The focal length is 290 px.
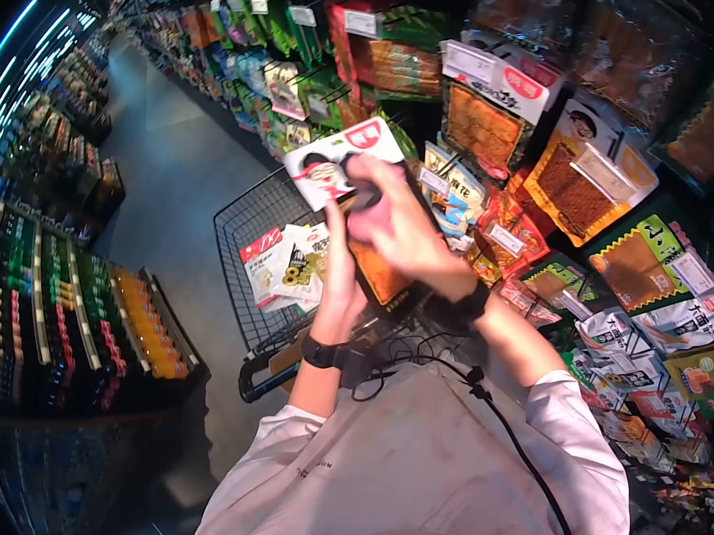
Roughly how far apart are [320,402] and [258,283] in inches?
26.14

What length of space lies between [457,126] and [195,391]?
6.400 feet

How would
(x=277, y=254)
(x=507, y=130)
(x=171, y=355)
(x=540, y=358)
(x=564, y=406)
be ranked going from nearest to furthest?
(x=564, y=406), (x=540, y=358), (x=507, y=130), (x=277, y=254), (x=171, y=355)

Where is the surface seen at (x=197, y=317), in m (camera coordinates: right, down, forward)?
(-1.127, 0.340, 1.817)

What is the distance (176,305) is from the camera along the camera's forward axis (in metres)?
1.873

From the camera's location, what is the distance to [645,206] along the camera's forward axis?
0.264 metres

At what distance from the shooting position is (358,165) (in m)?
0.360

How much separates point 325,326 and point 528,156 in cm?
51.0

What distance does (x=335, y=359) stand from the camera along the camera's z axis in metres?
0.366

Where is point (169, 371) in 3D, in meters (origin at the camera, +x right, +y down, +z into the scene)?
(-1.088, 0.578, 1.352)

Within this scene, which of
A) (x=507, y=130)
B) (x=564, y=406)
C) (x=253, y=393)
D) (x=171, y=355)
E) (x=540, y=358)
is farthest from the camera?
(x=171, y=355)

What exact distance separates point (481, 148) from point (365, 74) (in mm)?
376

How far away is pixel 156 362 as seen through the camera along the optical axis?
4.243 ft

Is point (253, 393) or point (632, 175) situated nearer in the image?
point (632, 175)

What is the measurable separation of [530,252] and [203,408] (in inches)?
76.94

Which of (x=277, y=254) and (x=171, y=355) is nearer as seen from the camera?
(x=277, y=254)

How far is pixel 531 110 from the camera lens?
0.307 meters

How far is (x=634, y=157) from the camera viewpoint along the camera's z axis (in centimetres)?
23.6

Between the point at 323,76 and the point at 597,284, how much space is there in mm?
931

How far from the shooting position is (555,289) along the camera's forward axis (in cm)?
65.0

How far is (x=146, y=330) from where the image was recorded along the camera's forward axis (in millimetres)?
1423

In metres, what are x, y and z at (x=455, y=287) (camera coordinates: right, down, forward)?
(0.119, 0.024, 0.342)

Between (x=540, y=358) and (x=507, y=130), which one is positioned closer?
(x=540, y=358)
